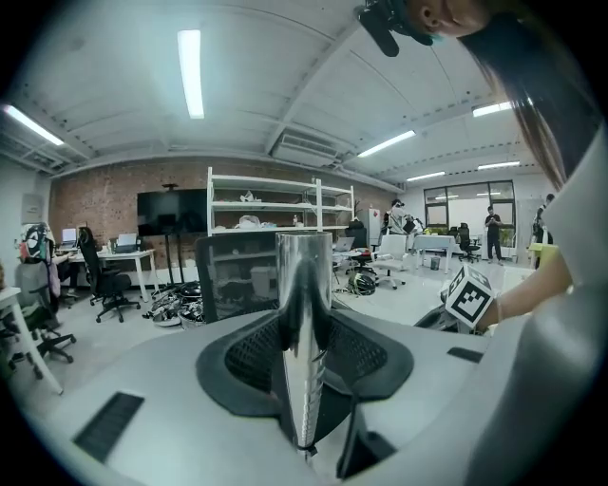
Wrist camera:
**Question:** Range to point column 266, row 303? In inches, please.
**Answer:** 24.8 inches.

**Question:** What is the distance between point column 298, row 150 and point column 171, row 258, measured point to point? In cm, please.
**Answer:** 338.8 centimeters.

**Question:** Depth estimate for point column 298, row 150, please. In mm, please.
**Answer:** 2833 millimeters.

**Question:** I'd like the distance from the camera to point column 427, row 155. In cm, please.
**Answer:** 297.4 centimeters.

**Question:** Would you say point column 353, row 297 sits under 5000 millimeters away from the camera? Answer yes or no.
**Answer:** Yes.

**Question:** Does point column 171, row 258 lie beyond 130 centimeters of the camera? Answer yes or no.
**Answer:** Yes.

